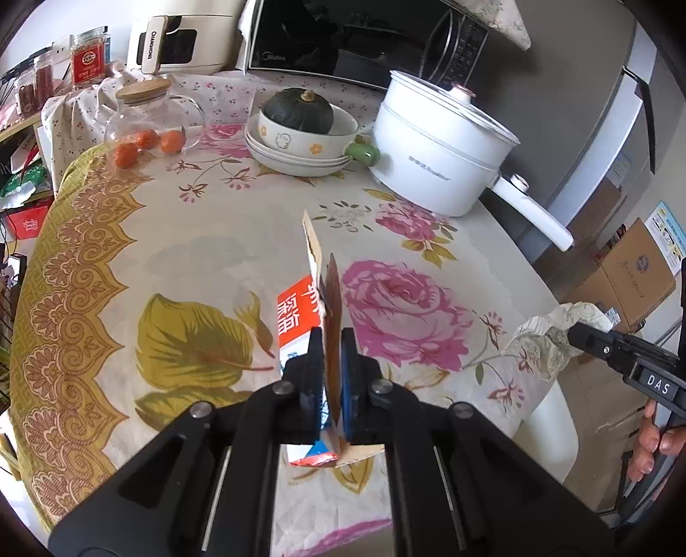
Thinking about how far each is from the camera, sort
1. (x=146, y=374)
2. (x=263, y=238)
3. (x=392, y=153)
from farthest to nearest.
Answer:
(x=392, y=153)
(x=263, y=238)
(x=146, y=374)

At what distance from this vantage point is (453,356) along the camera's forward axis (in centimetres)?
24.0

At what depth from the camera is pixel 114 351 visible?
0.15 m

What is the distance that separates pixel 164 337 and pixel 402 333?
21.6 cm

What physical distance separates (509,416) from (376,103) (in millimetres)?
593

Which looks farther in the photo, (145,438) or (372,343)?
(372,343)

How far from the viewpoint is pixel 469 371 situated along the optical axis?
0.23 m

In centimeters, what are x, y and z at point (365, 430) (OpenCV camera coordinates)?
(0.9, 4.3, 6.1)

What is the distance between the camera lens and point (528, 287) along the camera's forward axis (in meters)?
0.36

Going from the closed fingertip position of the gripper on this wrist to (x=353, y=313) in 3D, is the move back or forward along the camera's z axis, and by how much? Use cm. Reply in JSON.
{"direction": "forward", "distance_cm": 11.6}

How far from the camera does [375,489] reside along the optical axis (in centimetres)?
14.6

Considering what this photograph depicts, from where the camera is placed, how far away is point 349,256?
290 mm

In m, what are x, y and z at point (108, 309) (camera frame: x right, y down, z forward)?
(-0.202, 0.036, 0.173)

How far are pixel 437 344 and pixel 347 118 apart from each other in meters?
0.35

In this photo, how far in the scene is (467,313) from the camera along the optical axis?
28.2cm

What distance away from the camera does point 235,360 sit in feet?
0.62

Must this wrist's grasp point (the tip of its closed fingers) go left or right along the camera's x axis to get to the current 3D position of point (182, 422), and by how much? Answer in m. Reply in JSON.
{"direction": "left", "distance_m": 0.040}

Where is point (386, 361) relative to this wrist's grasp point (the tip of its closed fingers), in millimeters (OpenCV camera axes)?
(50, 47, 92)

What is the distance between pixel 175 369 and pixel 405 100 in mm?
400

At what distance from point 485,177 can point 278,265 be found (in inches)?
12.67

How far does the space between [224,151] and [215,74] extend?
217mm

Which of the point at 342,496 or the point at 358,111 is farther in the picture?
the point at 358,111

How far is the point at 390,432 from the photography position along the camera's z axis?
0.194ft

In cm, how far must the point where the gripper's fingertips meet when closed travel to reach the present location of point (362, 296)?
13.3

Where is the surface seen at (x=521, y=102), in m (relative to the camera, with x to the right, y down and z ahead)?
(0.477, -0.421, 0.432)

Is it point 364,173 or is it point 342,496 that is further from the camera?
point 364,173

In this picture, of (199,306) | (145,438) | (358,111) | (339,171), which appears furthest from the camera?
(358,111)
